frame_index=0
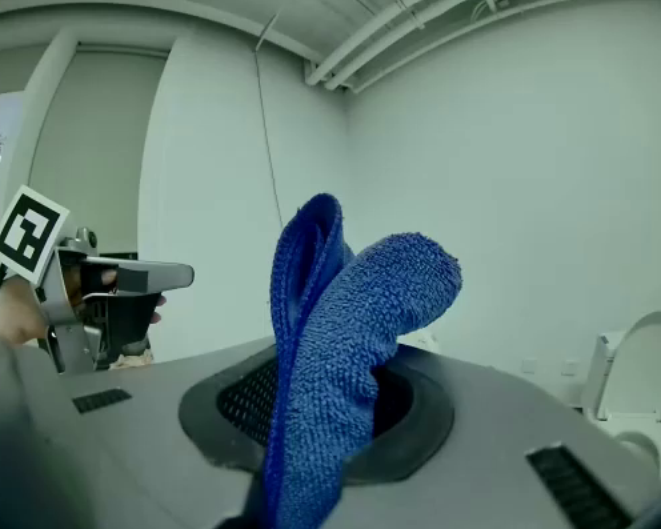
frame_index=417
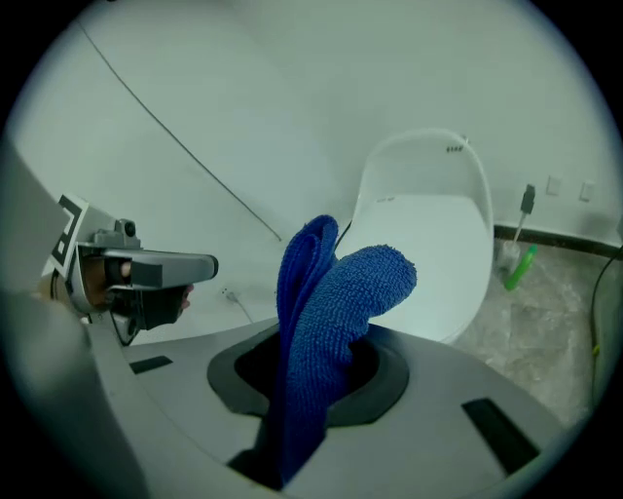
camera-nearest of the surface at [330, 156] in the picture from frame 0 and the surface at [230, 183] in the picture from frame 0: the surface at [230, 183] in the picture from frame 0
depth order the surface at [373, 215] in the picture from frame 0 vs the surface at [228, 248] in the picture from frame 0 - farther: the surface at [373, 215] in the picture from frame 0
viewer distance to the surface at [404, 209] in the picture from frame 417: 379 millimetres
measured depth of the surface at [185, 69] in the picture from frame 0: 704 millimetres
